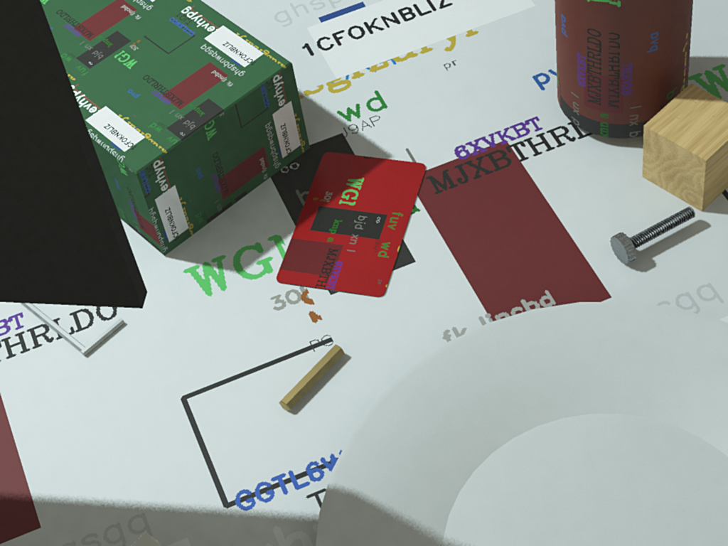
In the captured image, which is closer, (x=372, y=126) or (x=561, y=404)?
(x=561, y=404)

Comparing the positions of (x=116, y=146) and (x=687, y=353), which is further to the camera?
(x=116, y=146)

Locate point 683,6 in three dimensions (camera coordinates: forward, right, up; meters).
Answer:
(0.705, 0.147, 0.122)

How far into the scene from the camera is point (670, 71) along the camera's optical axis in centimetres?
72.9

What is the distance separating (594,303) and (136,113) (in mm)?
234

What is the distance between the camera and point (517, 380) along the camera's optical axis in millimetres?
666

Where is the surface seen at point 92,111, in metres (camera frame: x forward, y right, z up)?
(0.732, -0.130, 0.077)

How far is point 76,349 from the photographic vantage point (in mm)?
720

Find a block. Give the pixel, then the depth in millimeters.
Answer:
(689, 147), 706 millimeters

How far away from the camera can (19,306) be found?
741 mm

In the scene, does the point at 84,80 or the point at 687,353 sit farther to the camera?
the point at 84,80

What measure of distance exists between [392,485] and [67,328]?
0.188 meters

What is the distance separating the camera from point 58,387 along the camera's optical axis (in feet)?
2.321

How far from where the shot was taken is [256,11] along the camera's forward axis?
856 millimetres

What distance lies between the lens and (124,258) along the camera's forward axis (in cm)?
56.1

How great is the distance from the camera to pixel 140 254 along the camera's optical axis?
75.3cm

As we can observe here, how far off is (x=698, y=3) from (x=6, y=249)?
1.384 feet

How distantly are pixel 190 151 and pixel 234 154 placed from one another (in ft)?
0.101
